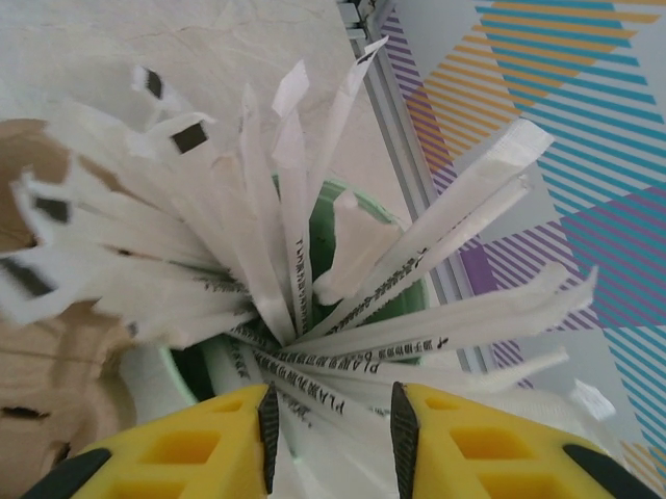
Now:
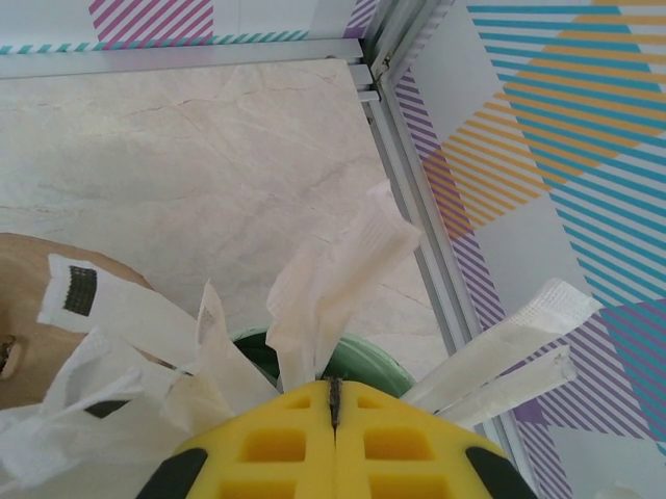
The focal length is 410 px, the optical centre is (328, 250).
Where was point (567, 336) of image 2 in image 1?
[532, 247]
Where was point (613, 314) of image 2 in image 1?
[571, 221]
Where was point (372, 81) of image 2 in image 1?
[358, 20]
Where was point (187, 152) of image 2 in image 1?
[187, 76]
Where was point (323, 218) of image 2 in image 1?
[313, 142]
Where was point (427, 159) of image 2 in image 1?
[410, 97]
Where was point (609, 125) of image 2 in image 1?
[571, 46]
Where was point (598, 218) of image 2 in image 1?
[560, 134]
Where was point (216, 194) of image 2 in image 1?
[215, 116]
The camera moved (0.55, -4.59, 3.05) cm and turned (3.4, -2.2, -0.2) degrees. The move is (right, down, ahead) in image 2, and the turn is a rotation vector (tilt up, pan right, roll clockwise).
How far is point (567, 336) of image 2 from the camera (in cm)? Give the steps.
In image 1: (532, 247)
Lens distortion: small
Without the rotation = (532, 247) rotated by (-3.4, 2.2, 0.2) degrees = (552, 272)
Shift in y = 272 - 336 = -64 px
Pixels from centre = 272 - 250 = 22 px
Depth = (focal length * move down - pixels from centre * move ahead) / shift = (410 * (-4.59) - 22 * 3.05) / (-64) = (-1881.9 - 67.1) / (-64) = -1949 / (-64) = 30.5 cm
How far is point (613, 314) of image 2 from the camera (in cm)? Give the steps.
In image 1: (571, 221)
Lens distortion: small
Without the rotation = (571, 221) rotated by (-3.4, 2.2, 0.2) degrees = (592, 246)
Shift in y = 246 - 314 = -68 px
Pixels from centre = 246 - 250 = -4 px
Depth = (focal length * move down - pixels from centre * move ahead) / shift = (410 * (-4.59) - (-4) * 3.05) / (-68) = (-1881.9 - (-12.2)) / (-68) = -1869.7 / (-68) = 27.5 cm
